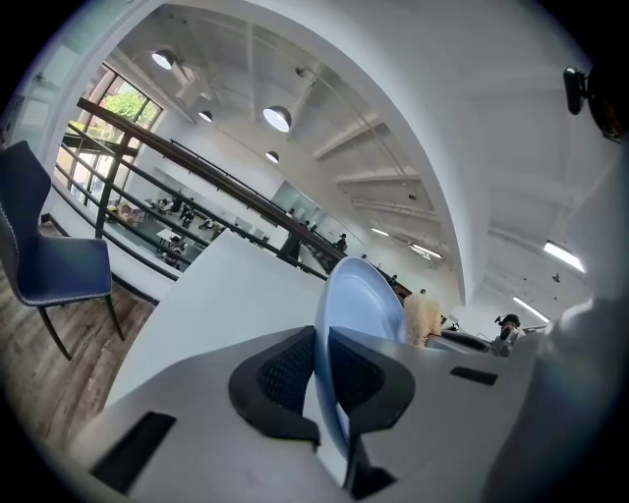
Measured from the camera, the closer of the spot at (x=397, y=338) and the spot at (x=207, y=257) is the spot at (x=397, y=338).
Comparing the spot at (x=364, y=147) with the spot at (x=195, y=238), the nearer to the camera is the spot at (x=195, y=238).
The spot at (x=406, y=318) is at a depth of 0.18 meters.
